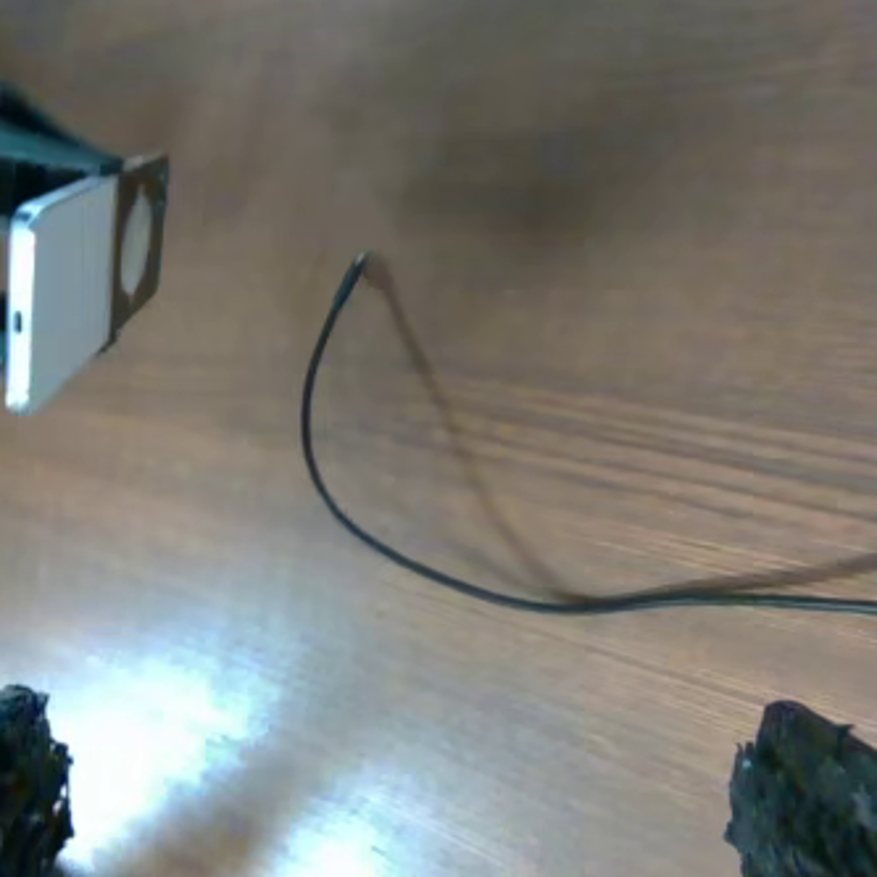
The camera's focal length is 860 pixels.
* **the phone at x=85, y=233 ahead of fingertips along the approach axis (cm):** 24.3
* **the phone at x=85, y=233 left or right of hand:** left
